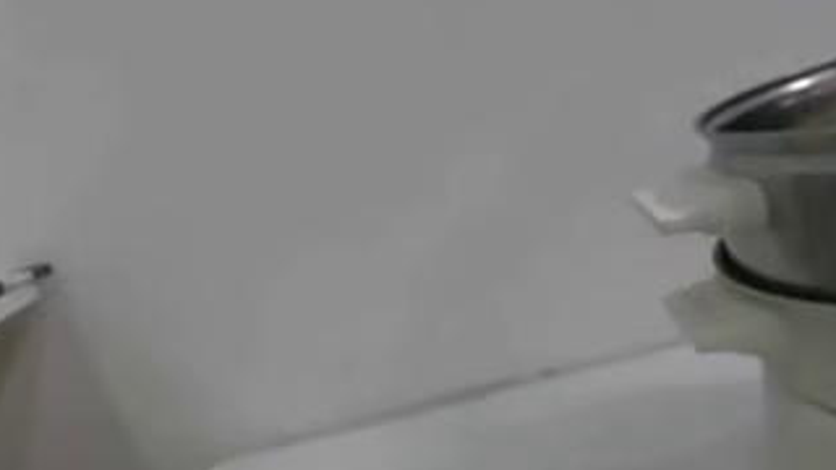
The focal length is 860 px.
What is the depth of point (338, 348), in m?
0.767
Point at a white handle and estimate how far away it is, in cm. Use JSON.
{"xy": [704, 202], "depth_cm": 38.6}
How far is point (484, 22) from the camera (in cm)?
68.5
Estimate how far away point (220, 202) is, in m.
0.742
